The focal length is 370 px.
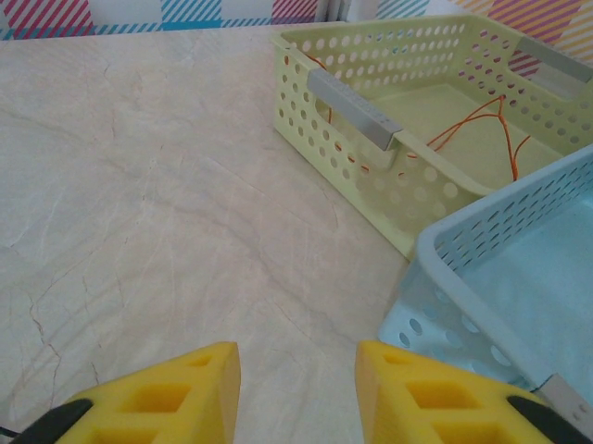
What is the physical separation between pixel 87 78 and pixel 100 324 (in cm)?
26.5

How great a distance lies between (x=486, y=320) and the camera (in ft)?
0.413

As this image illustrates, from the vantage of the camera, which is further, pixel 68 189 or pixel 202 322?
pixel 68 189

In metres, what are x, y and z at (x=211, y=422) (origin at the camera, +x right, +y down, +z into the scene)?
(-0.015, 0.037, 0.067)

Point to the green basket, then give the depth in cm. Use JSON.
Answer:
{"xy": [352, 102], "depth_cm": 22.1}

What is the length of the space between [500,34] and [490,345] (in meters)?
0.399

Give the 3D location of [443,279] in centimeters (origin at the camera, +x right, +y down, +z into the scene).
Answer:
(5.6, 2.1, 13.5)

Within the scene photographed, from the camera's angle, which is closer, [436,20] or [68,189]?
[68,189]

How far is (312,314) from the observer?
212mm

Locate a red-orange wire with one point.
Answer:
(468, 117)

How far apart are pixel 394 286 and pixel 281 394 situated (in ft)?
0.331

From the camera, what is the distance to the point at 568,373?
0.687ft

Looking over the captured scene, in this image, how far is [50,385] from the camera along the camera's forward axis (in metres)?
0.166

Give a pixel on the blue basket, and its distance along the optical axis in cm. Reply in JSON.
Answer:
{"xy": [435, 250], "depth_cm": 15.6}

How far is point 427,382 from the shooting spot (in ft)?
0.228

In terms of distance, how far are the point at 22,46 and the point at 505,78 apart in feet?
1.682

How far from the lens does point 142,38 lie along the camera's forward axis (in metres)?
0.420

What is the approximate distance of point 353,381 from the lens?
190 millimetres

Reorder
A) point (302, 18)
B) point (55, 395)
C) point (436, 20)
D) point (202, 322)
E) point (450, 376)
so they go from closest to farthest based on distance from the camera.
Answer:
point (450, 376) < point (55, 395) < point (202, 322) < point (436, 20) < point (302, 18)

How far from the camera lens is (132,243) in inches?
8.90
